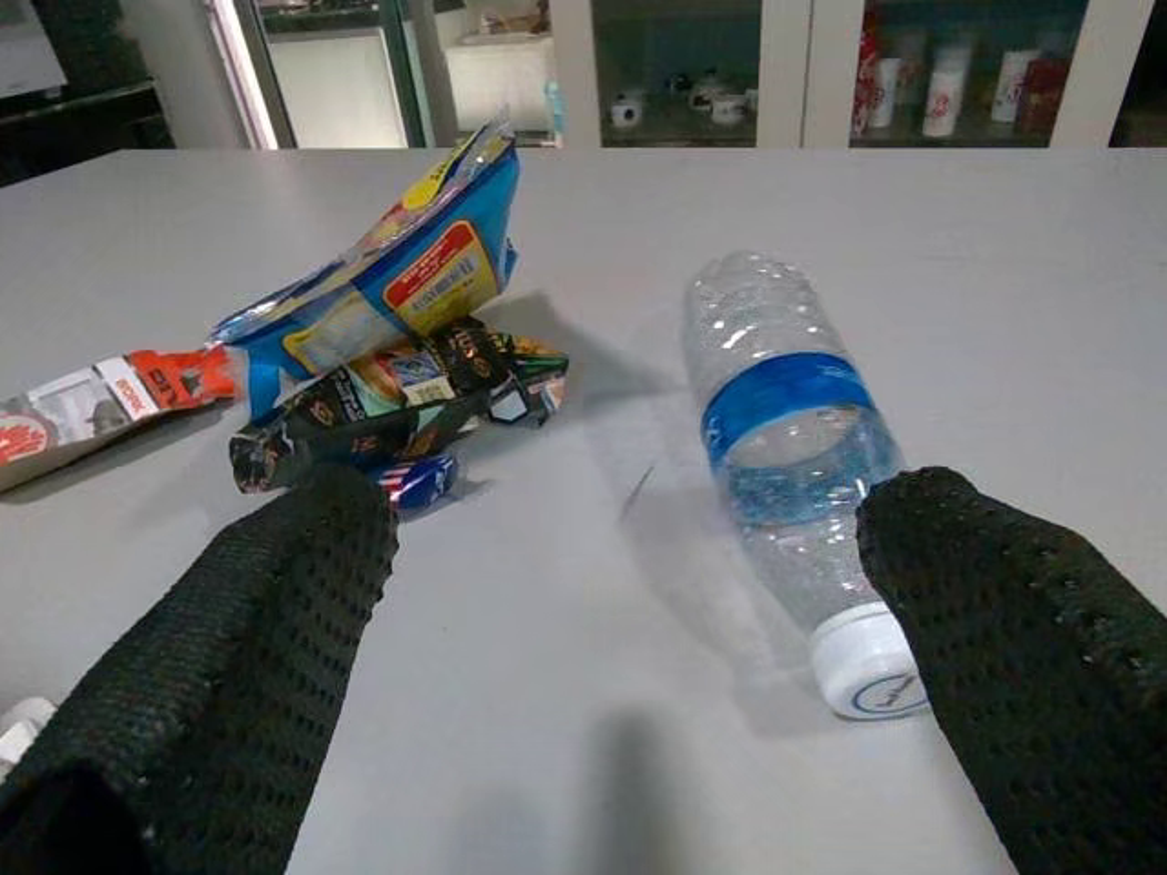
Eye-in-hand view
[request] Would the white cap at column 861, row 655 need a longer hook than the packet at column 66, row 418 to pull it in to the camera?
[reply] No.
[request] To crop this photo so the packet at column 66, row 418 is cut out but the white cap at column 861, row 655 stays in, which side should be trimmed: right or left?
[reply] Left.
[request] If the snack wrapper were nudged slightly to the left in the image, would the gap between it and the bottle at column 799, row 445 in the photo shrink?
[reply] No.
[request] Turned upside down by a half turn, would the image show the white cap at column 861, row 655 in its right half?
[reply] No.
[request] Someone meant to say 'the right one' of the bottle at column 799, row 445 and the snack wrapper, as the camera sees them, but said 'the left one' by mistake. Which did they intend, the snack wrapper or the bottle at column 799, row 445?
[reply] The bottle.
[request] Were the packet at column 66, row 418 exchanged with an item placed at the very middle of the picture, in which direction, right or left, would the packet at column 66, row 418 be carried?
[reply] Right.
